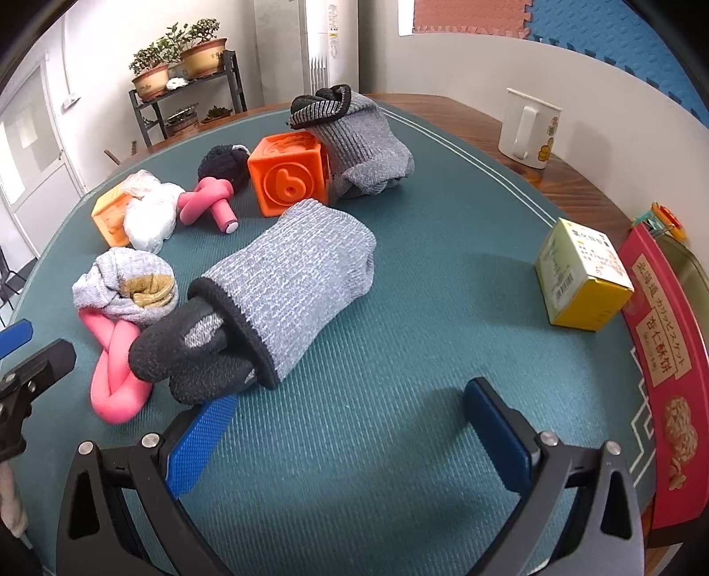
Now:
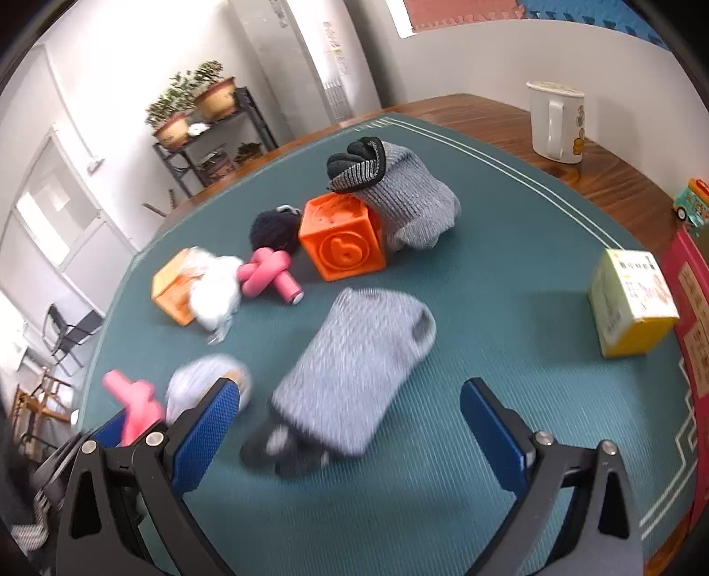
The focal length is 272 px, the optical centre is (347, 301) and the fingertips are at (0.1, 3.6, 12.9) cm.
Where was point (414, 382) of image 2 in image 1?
[344, 317]
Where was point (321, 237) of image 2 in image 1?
[269, 165]
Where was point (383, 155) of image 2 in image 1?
[349, 98]
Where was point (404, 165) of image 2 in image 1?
[367, 115]
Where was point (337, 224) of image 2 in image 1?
[288, 154]
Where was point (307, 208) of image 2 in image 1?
[261, 143]
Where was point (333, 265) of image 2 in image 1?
[274, 198]
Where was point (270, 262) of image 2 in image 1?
[212, 187]
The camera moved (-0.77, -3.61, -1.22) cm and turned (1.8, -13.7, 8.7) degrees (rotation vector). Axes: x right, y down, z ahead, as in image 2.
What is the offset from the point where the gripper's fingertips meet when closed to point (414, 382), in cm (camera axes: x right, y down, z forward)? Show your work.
In image 1: (344, 317)
Lens distortion: small
With the camera's turn undone = (344, 317) rotated by (-1.8, 13.7, -8.7) degrees = (413, 321)
Parallax in y = 321 - 382 = -61 px
Pixels from centre = 321 - 301 = 20 px
Depth = (focal length * move down - pixels from centre * move ahead) / parallax = (272 * (-3.61) - 20 * (-1.22)) / (-61) = (-981.92 - (-24.4)) / (-61) = -957.52 / (-61) = 15.7 cm
Right of the camera ≈ 4.1 cm
Down from the camera ≈ 4.9 cm
From the fingertips = (right, down, depth) - fingertips = (4.1, 4.9, 15.7) - (0.1, 3.6, 12.9) = (4.0, 1.3, 2.8) cm
Is that point where the fingertips would close? no
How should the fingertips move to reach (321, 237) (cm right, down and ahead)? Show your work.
In image 1: (269, 165)
Lens distortion: too large to triangulate
Depth by eye ≈ 19.0 cm
Right of the camera ≈ -1.9 cm
Down from the camera ≈ -4.6 cm
From the fingertips = (right, down, depth) - fingertips = (-1.9, -4.6, 19.0) - (0.1, 3.6, 12.9) = (-2.0, -8.2, 6.1) cm
Is that point where the fingertips would close? no
